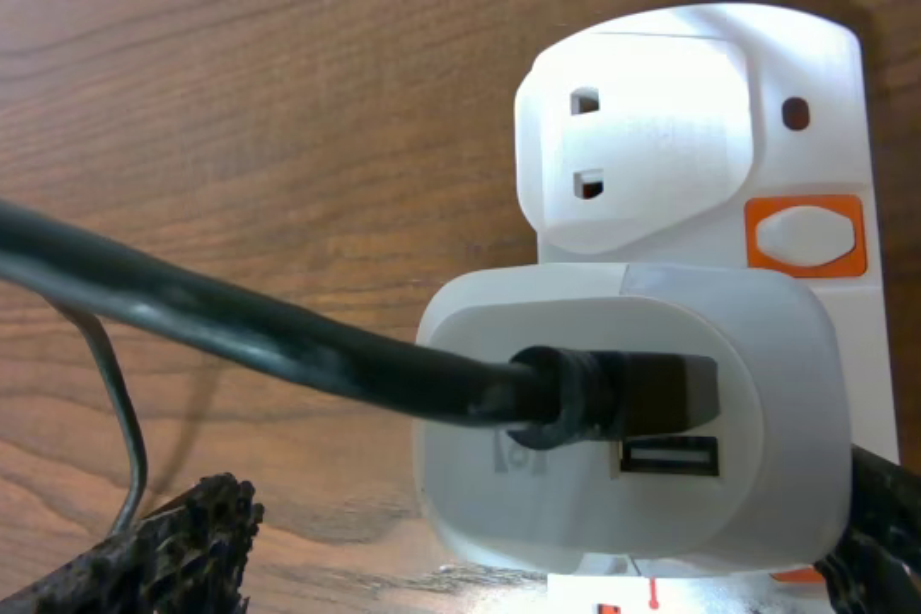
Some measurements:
The lateral and vertical move bringing the gripper in line with the white adapter located at <696, 164> is 0.037 m right and 0.052 m up.
Along the tool axis, the white adapter located at <696, 164> sits beyond the tool tip by 0.036 m.
